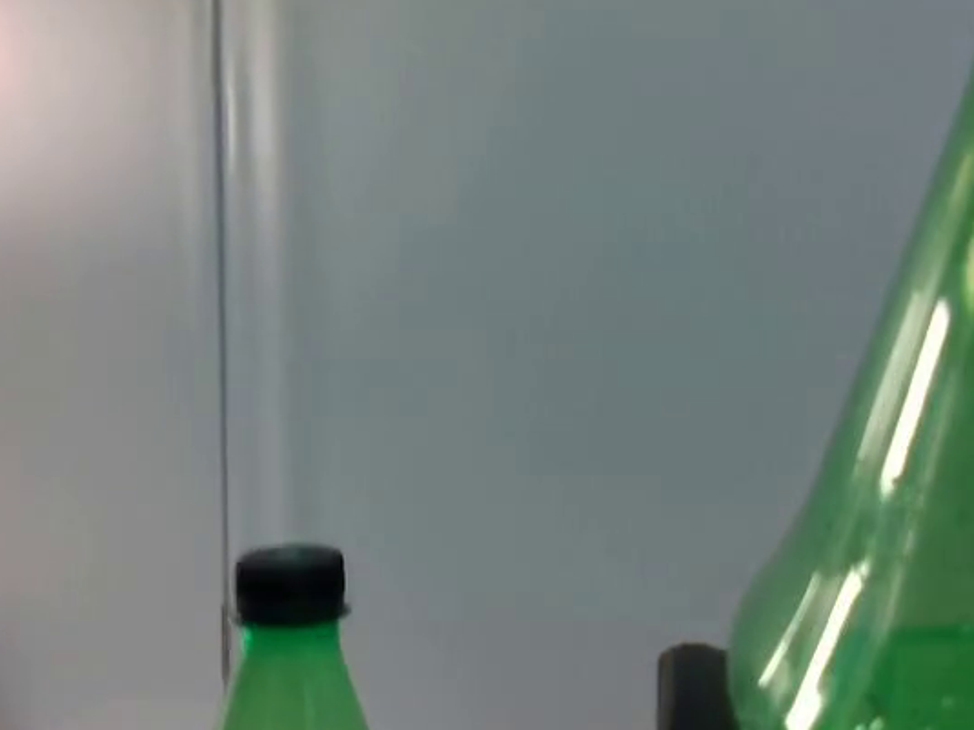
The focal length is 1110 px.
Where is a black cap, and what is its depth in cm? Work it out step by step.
Location: (292, 587)
Edge pixels: (235, 585), (344, 585)
Apparent size = 344 - 235 = 109 px
Real size ≈ 2.8 cm
Distance from the camera = focal length * real size / apparent size = 1110 * 2.8 / 109 = 28.5 cm
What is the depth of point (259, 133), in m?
0.55
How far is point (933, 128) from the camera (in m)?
0.36
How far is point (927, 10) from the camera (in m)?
0.36
